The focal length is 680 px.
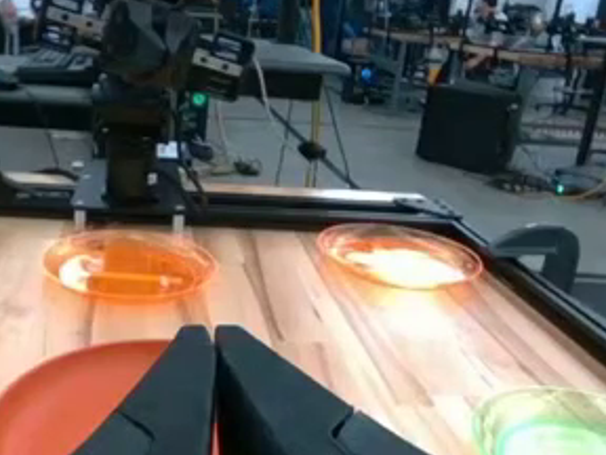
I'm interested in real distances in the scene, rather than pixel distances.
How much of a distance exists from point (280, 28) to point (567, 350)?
1.084 m

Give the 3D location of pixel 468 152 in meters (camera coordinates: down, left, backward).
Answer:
(-0.484, -1.034, -4.749)

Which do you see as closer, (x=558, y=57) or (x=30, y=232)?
(x=30, y=232)

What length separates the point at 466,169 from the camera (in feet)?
15.632

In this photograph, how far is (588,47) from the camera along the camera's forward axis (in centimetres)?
432.7

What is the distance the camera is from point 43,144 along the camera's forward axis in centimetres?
108.8

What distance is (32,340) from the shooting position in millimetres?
462

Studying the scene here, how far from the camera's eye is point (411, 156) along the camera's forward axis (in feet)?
16.294

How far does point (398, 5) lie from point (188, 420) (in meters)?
5.549

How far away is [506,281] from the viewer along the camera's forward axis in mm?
704

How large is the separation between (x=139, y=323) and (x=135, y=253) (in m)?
0.135

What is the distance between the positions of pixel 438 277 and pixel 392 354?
0.165 m

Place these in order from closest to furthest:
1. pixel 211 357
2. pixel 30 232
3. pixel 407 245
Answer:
pixel 211 357 → pixel 30 232 → pixel 407 245

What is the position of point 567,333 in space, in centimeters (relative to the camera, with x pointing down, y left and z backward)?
(8.6, -20.8, -60.8)

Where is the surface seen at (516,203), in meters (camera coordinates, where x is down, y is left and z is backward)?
(-0.134, -1.153, -4.130)

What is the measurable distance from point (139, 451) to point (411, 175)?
4470mm

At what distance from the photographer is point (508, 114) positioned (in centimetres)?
453.8

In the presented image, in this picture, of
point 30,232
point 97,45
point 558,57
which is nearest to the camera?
point 97,45

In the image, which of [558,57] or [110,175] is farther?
[558,57]

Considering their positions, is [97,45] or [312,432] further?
[97,45]

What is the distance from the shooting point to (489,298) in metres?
0.663

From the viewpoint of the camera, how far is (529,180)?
454.9 cm

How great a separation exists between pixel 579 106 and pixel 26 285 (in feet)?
17.925
